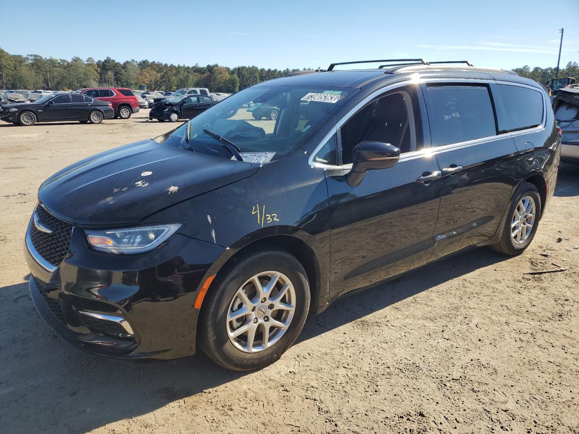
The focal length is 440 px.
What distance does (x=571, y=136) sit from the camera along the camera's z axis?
335 inches

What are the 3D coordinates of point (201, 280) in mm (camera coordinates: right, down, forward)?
(-485, 349, 2393)

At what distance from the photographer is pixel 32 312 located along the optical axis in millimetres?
3354

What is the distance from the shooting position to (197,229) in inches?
94.5

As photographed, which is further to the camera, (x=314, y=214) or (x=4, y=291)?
(x=4, y=291)

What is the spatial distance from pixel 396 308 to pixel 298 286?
1.24 m

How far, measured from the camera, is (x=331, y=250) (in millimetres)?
2953

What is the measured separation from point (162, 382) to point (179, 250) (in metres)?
0.94

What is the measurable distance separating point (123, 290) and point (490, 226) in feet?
11.3

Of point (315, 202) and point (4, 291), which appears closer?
point (315, 202)

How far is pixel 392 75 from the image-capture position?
3.44 metres

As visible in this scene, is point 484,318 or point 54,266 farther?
point 484,318

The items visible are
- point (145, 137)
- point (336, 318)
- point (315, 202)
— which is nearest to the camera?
point (315, 202)

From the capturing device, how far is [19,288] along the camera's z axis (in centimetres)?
373

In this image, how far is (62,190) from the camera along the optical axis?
2859mm

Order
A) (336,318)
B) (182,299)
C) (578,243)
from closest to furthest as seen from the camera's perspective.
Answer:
(182,299), (336,318), (578,243)

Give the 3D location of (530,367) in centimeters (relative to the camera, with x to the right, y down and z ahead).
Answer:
(163, 102, 295)

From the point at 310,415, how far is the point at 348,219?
1.25 meters

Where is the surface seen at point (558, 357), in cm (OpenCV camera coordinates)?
(189, 99, 307)

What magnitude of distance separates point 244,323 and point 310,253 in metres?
0.61

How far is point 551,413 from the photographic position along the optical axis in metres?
2.53

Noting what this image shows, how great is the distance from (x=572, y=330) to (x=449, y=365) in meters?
1.25

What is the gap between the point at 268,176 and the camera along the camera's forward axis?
2.71 m
